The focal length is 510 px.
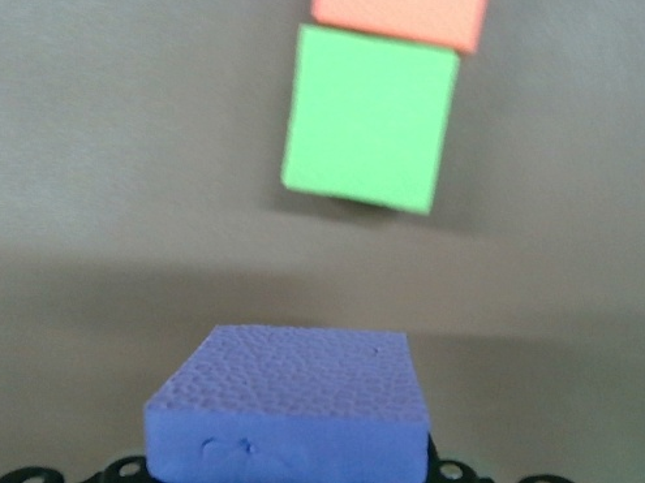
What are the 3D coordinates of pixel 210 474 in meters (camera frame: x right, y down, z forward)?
(-0.023, 0.048, 0.104)

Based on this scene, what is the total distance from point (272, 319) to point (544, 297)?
14.2cm

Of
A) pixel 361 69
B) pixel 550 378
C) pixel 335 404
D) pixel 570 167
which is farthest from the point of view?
pixel 550 378

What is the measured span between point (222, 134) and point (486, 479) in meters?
0.20

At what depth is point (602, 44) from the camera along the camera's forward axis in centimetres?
23.2

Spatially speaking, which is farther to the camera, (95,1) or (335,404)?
(95,1)

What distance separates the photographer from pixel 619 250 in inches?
9.80

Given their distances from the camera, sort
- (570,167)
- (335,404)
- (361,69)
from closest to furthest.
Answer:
(335,404), (361,69), (570,167)

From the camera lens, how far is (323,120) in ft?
0.63

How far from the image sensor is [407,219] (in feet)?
0.83

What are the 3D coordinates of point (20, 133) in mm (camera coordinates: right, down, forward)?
(-153, -55, 259)

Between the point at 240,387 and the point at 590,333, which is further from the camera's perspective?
the point at 590,333

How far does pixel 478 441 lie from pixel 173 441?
0.713 ft

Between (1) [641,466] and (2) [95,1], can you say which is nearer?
(2) [95,1]

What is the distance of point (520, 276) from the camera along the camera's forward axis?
0.26m

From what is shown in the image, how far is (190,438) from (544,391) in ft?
0.73

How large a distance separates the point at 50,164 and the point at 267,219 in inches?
4.52

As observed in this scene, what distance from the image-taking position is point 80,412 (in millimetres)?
288

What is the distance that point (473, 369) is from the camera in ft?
0.87

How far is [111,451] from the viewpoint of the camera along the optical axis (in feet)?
0.96

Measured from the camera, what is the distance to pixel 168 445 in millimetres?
104

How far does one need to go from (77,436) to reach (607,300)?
302mm

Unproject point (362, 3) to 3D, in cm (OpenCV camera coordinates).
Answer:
(1.5, -8.6, 18.3)
